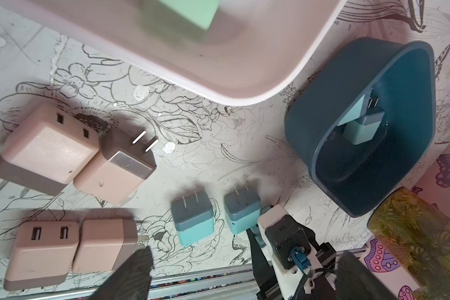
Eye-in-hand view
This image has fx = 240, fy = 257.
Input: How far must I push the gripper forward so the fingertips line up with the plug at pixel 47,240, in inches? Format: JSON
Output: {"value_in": 2.7}
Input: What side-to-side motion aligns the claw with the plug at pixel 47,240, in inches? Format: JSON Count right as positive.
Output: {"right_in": -6.1}
